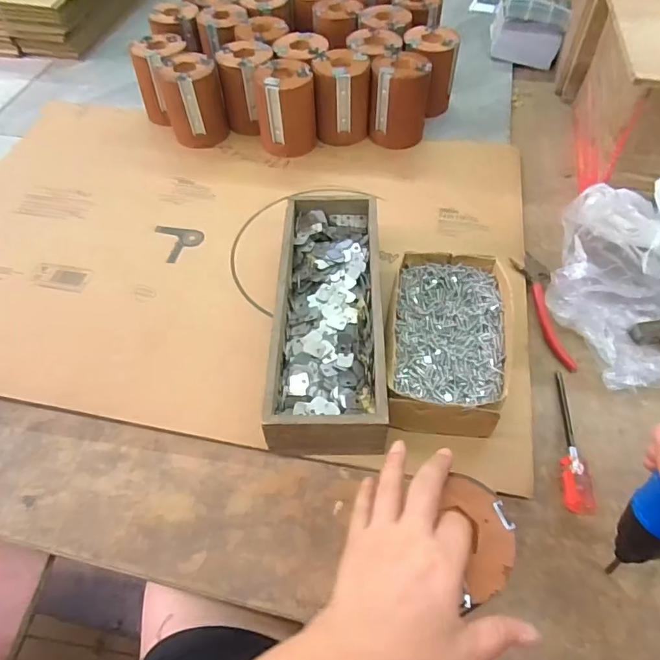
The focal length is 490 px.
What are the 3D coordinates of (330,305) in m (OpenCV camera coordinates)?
(0.000, -0.025, 0.499)

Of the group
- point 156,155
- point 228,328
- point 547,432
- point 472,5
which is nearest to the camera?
point 547,432

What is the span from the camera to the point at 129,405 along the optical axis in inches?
18.98

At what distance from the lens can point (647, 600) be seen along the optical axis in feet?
1.207

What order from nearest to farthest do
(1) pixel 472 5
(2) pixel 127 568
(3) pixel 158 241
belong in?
(2) pixel 127 568, (3) pixel 158 241, (1) pixel 472 5

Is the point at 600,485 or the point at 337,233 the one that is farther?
the point at 337,233

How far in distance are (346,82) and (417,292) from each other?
0.317 m

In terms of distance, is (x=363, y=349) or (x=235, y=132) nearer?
(x=363, y=349)

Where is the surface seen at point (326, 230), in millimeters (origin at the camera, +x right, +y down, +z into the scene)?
(-4, -114, 561)

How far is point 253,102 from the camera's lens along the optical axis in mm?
677

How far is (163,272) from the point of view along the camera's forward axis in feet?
1.859

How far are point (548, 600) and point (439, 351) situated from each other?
0.217 metres

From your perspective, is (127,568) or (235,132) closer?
(127,568)

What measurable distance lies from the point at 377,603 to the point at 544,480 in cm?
23.4

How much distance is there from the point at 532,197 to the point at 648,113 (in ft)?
0.544

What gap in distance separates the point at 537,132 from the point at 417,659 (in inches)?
27.80

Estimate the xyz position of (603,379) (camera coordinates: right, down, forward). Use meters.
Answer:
(0.267, 0.048, 0.480)

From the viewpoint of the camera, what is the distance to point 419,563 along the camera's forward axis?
0.876 ft

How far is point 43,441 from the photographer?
18.08 inches

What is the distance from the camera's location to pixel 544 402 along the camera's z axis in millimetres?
473

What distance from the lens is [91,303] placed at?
53.6 centimetres

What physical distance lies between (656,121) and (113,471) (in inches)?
24.60

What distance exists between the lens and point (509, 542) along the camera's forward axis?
0.306 meters
